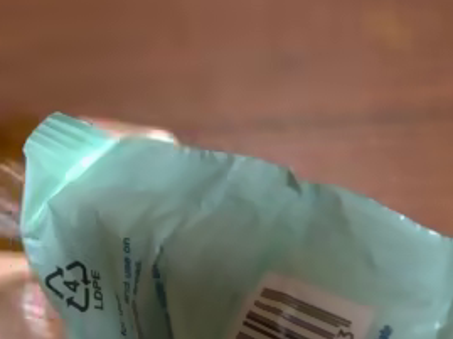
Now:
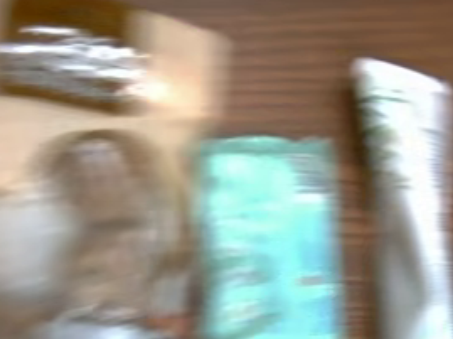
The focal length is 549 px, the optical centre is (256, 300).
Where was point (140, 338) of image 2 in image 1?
out of view
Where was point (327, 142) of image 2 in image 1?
hidden
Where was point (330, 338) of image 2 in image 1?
out of view
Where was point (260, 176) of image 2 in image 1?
out of view
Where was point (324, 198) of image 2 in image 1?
out of view
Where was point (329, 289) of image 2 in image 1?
out of view
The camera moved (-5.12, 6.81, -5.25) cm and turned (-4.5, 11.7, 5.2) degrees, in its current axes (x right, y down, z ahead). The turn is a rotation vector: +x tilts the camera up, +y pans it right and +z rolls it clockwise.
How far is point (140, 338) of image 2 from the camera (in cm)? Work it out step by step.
Same point in image 1: out of view, so can't triangulate
Depth by eye ≈ 27.7 cm
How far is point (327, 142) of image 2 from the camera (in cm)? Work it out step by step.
Same point in image 1: hidden, so can't triangulate
Depth by eye ≈ 32.5 cm
